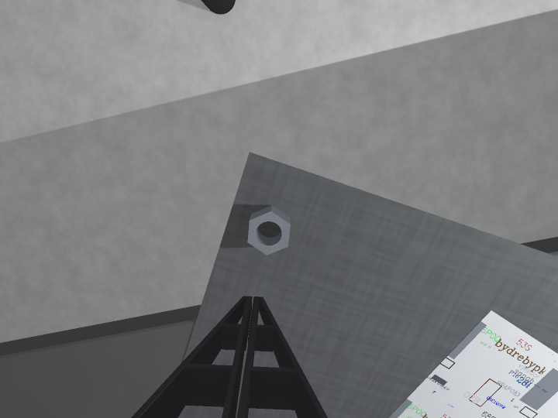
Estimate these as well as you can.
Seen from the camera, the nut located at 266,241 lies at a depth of 304 mm.
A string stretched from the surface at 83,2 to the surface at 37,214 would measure 691 mm.
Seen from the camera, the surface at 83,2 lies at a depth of 1084 mm.
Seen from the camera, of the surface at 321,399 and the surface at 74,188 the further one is the surface at 74,188.
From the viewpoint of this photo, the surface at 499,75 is 1116 mm away.
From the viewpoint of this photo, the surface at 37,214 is 1277 mm away.
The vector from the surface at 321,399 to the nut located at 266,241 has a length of 173 mm.
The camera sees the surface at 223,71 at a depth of 1130 mm.
